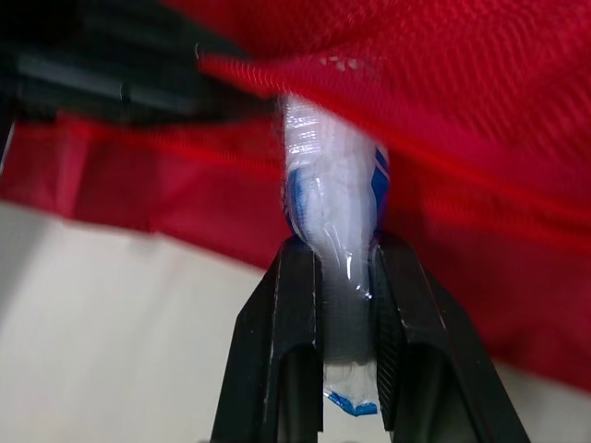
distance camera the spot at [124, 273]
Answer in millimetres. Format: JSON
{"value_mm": 155}
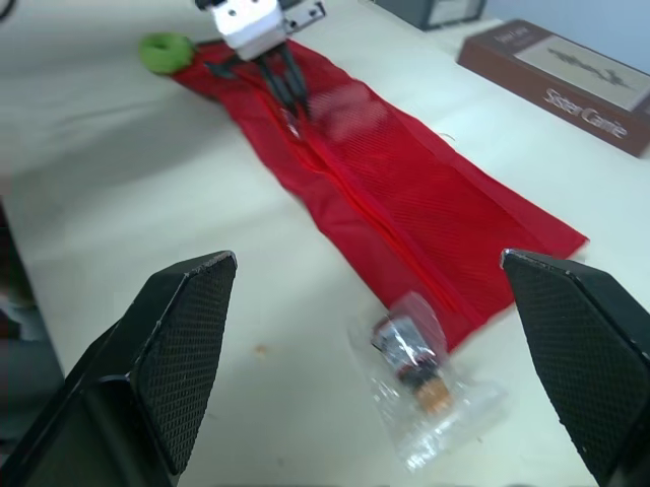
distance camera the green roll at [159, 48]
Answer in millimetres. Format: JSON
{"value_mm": 455}
